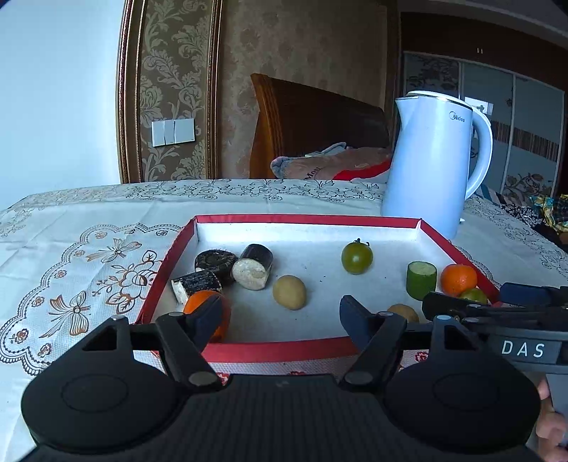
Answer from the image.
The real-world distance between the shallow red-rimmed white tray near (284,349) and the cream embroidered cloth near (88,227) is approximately 372 mm.
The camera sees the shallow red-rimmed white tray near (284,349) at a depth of 165 mm.
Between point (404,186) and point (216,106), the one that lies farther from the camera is point (216,106).
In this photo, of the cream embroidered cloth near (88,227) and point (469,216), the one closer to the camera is the cream embroidered cloth near (88,227).
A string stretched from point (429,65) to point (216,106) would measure 3295 mm.
